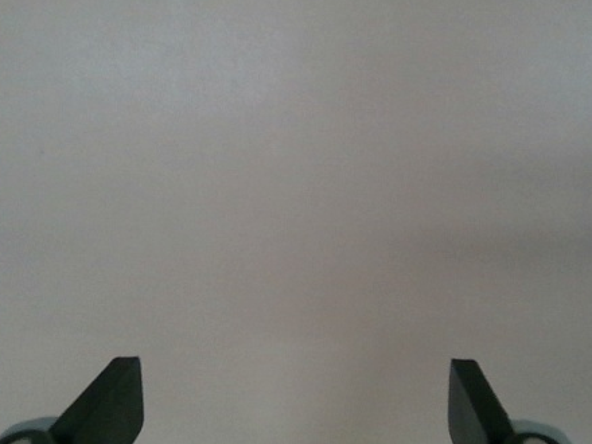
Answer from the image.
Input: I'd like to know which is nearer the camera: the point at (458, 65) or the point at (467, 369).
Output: the point at (467, 369)
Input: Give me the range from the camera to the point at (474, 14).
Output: 57.4 centimetres
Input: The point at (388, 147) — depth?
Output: 61.7 centimetres
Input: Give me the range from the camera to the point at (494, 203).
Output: 61.9 centimetres
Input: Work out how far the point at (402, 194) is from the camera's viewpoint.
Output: 62.7 centimetres
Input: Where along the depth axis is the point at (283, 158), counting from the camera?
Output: 63.3 centimetres
